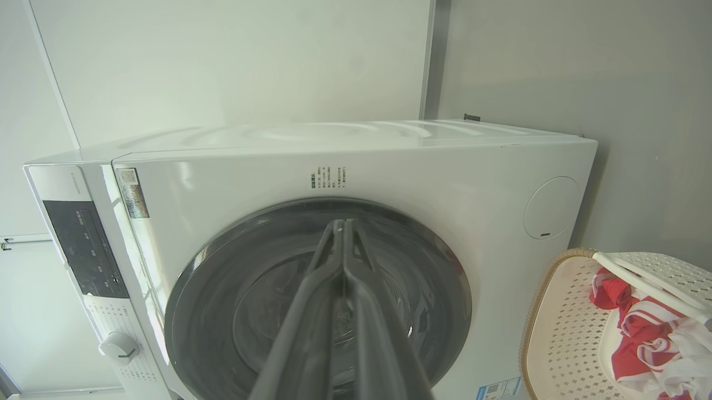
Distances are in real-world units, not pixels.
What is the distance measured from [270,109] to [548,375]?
1.006 metres

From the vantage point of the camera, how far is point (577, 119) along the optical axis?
50.1 cm

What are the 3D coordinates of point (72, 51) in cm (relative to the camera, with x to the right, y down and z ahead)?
(-83.1, -49.4, 75.1)

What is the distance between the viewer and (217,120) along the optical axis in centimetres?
89.3

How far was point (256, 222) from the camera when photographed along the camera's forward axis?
0.399 metres

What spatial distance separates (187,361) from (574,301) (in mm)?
650

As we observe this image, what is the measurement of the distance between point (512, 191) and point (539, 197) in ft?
0.180

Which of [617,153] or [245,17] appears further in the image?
[245,17]

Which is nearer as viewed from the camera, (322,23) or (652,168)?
(652,168)

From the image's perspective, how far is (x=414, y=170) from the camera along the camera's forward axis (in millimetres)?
410

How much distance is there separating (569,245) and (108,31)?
129.9 centimetres

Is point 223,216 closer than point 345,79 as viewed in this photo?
Yes

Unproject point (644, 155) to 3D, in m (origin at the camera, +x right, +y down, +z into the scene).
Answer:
(0.437, -0.097, 0.393)

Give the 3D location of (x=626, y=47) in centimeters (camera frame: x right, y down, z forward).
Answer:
(42.5, -27.1, 40.3)

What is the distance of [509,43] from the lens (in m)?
0.659

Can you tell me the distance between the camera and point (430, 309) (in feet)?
1.607

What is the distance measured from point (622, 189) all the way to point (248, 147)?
0.599 m

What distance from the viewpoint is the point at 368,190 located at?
41.3 cm

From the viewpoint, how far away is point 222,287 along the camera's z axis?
436mm

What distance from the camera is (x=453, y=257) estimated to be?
1.520ft

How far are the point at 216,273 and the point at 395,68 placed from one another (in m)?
0.861
